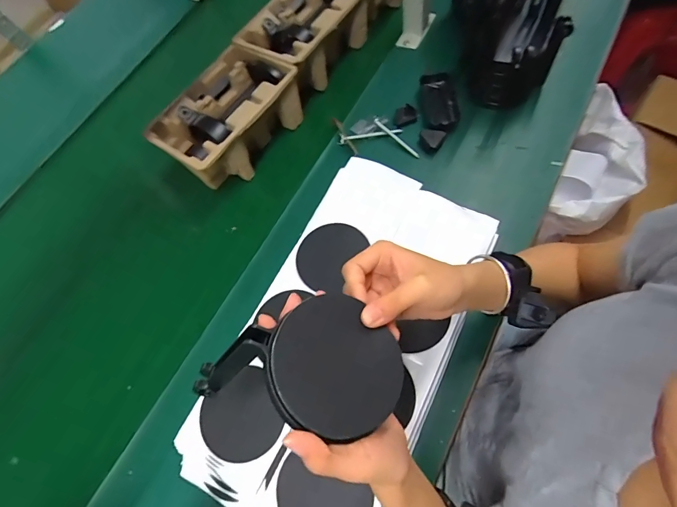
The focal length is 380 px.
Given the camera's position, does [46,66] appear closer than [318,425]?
No

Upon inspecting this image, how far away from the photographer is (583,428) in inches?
10.53

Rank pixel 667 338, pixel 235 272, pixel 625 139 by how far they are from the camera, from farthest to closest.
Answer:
pixel 625 139 → pixel 235 272 → pixel 667 338

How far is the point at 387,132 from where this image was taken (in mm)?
605

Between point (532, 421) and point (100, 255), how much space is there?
667 millimetres

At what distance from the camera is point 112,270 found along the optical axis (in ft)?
2.15

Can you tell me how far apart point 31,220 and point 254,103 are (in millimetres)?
406

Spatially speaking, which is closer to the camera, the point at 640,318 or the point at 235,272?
the point at 640,318

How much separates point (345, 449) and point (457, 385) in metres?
0.26

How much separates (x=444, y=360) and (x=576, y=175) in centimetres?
63.0

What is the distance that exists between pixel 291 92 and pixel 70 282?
48.0 centimetres

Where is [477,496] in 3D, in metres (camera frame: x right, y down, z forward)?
(0.174, 0.303, 0.487)

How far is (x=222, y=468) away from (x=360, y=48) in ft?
2.32

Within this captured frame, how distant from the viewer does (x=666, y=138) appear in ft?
2.85

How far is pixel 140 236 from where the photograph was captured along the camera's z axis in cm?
66.5

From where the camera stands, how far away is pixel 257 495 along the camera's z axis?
401 millimetres

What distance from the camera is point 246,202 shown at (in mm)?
671

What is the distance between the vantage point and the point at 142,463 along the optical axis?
0.49m

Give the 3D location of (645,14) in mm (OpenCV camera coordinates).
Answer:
(780, -610, 947)

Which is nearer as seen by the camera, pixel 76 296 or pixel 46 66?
pixel 76 296

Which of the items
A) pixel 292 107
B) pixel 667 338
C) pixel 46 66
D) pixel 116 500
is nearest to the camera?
pixel 667 338

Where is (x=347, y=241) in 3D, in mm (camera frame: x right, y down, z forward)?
(11, -16, 481)

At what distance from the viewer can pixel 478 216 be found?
474 mm
